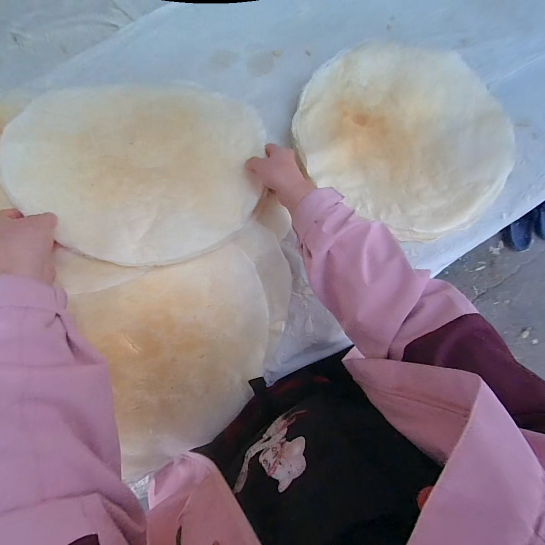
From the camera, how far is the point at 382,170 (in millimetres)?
479

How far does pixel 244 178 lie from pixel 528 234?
4.909ft

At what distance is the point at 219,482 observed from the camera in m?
0.276

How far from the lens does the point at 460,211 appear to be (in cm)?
45.3

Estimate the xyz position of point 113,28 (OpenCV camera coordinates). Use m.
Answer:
(-0.319, -0.490, 0.559)

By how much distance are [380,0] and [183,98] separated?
1.537 ft

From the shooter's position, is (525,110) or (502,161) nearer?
(502,161)

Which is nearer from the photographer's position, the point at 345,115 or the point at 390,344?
the point at 390,344

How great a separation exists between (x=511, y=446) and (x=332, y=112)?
1.681 feet

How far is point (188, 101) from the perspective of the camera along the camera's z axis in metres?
0.494

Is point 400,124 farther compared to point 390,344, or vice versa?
point 400,124

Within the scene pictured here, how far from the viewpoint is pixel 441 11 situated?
583mm

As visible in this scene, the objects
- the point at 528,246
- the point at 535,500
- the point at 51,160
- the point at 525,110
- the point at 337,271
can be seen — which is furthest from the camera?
the point at 528,246

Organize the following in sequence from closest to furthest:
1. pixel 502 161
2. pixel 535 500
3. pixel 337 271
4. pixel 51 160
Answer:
pixel 535 500, pixel 337 271, pixel 51 160, pixel 502 161

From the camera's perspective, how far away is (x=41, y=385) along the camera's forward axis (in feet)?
0.724

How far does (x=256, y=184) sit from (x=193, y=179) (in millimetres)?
101

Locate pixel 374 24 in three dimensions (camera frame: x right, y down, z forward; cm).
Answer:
(21.2, -51.7, 58.0)

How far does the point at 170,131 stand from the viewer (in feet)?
1.529

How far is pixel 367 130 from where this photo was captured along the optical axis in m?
0.495

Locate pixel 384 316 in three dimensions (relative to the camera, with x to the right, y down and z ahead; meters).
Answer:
(0.111, 0.043, 0.276)

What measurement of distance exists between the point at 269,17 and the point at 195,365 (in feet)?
2.258

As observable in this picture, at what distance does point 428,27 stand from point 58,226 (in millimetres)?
778

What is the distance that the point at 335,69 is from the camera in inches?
19.38
